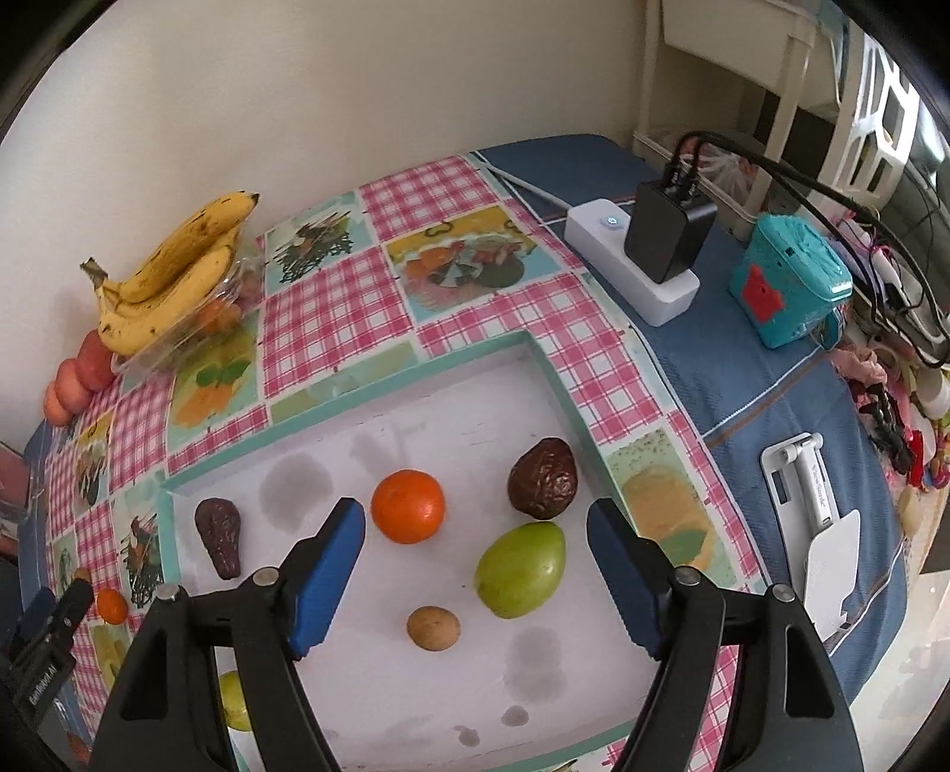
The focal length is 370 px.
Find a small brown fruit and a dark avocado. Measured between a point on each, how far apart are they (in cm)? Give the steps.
Small brown fruit: at (434, 627), depth ≈ 15.4 cm
Dark avocado: at (542, 478), depth ≈ 17.2 cm
Gap across the image ≈ 8.9 cm
Depth gap = 17.2 − 15.4 = 1.8 cm
Total distance = √(gap across the image² + depth gap²) = √(8.9² + 1.8²) = 9.1 cm
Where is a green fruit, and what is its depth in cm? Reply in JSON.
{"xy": [521, 570], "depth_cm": 15.1}
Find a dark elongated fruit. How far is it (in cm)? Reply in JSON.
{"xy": [218, 536], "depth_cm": 17.9}
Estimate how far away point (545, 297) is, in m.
0.243
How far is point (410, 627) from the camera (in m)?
0.158
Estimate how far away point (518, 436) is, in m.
0.211
